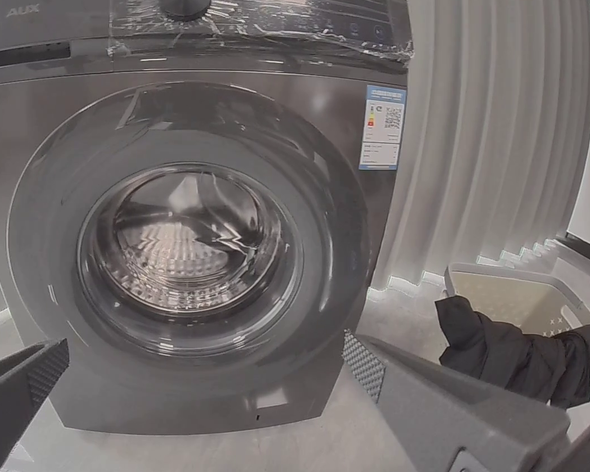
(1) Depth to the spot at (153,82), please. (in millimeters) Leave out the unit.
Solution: 252
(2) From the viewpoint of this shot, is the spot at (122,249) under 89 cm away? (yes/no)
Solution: Yes.
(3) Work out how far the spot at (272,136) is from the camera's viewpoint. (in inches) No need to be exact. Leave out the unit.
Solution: 12
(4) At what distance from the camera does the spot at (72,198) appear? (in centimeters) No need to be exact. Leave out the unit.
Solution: 25
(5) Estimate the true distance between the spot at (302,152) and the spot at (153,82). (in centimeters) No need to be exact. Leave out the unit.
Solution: 18
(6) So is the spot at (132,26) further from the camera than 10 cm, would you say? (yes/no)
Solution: Yes.
